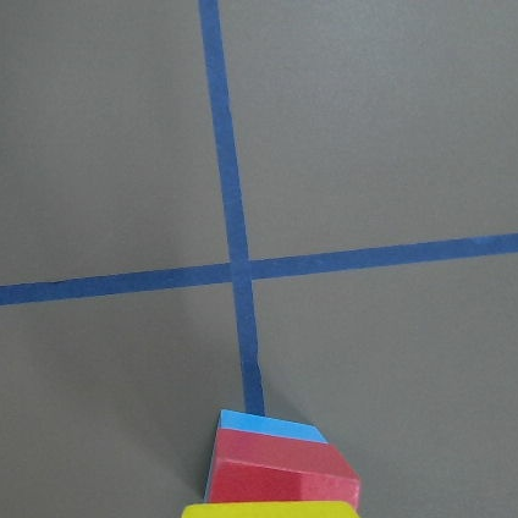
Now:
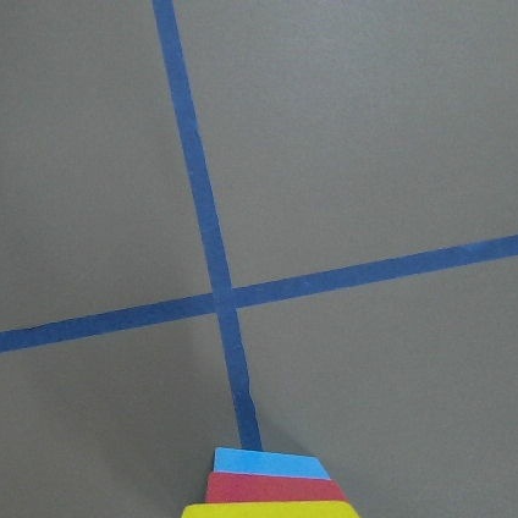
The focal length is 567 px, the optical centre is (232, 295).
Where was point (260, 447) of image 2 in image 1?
[263, 412]
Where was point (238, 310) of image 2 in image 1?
[253, 282]
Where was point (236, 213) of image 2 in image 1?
[259, 188]
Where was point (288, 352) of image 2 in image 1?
[298, 325]
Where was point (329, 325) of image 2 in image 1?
[338, 303]
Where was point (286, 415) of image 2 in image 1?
[290, 385]
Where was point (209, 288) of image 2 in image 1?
[227, 259]
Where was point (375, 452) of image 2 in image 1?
[371, 426]
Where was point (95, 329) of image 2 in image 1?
[116, 288]
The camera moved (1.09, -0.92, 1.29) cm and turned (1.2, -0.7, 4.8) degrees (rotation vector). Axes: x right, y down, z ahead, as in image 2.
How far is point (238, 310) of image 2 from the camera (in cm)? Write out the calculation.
Match in image 1: (253, 282)
Lens distortion: small
With the camera's turn undone = (253, 282) rotated by (-1.2, 0.7, -4.8) degrees = (259, 292)
Disparity in x = 259 - 238 = 21 px
Pixels from centre = 259 - 232 = 27 px
Depth = (focal length · move right - pixels from centre · move ahead) / disparity = (567 · 1.09 - 27 · 1.29) / 21 = (618.03 - 34.83) / 21 = 583.2 / 21 = 27.8 cm
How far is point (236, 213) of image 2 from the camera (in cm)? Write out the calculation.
Match in image 1: (259, 188)
Lens distortion: small
With the camera's turn undone = (259, 188) rotated by (-1.2, 0.7, -4.8) degrees = (257, 198)
Disparity in x = 257 - 236 = 21 px
Pixels from centre = 257 - 232 = 25 px
Depth = (focal length · move right - pixels from centre · move ahead) / disparity = (567 · 1.09 - 25 · 1.29) / 21 = (618.03 - 32.25) / 21 = 585.78 / 21 = 27.9 cm
